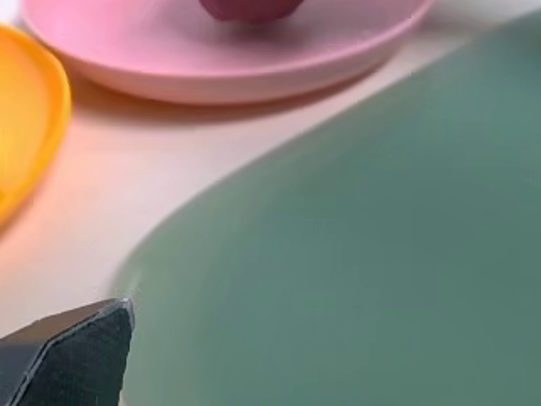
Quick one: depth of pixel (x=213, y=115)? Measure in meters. 0.287 m
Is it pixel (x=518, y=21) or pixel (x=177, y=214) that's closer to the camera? Pixel (x=177, y=214)
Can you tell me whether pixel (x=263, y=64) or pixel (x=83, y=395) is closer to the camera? Pixel (x=83, y=395)
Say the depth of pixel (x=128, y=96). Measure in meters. 0.303 m
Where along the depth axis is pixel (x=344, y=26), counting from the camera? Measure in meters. 0.331 m
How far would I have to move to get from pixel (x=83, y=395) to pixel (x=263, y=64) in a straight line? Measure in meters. 0.244 m
